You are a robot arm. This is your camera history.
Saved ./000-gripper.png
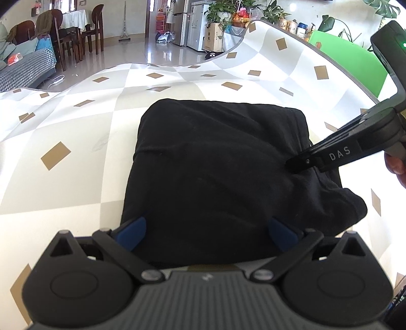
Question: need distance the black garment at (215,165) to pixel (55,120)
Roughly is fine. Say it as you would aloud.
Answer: Three hundred twenty-six millimetres

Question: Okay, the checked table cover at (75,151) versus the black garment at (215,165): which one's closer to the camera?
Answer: The black garment

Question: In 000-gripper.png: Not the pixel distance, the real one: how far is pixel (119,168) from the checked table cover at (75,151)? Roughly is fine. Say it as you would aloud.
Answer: Eighty-three millimetres

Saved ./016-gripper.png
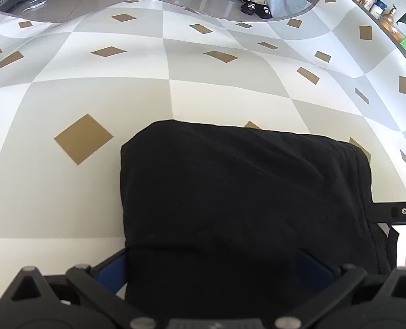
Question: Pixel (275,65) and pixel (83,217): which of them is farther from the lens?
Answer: Pixel (275,65)

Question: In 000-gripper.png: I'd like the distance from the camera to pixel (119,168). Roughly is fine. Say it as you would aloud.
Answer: Two hundred four millimetres

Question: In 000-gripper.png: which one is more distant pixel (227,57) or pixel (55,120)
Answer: Pixel (227,57)

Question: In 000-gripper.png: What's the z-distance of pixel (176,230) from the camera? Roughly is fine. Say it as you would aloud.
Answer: One hundred forty-four millimetres

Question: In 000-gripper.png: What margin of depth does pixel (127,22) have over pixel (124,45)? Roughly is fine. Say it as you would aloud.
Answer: Four hundred forty-nine millimetres

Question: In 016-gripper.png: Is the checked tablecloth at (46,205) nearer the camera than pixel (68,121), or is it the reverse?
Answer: The checked tablecloth at (46,205)

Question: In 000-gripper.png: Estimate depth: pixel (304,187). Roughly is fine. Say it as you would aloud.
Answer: One hundred seventy-seven millimetres

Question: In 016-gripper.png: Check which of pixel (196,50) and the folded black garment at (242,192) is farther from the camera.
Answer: Pixel (196,50)

